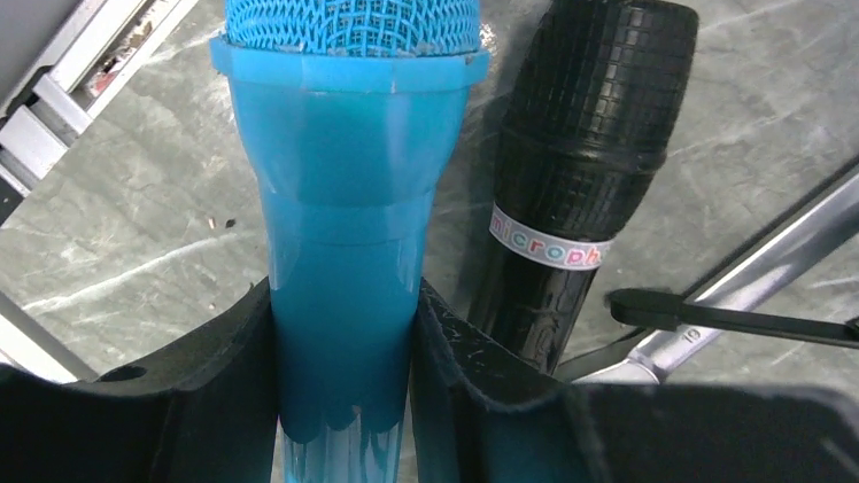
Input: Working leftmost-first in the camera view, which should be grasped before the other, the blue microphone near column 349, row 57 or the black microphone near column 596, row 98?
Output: the blue microphone
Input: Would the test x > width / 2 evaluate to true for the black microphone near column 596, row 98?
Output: yes
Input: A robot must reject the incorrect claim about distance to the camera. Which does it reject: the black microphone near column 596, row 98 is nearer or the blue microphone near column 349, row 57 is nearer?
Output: the black microphone is nearer
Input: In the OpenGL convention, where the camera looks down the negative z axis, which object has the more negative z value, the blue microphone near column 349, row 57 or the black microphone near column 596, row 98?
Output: the black microphone
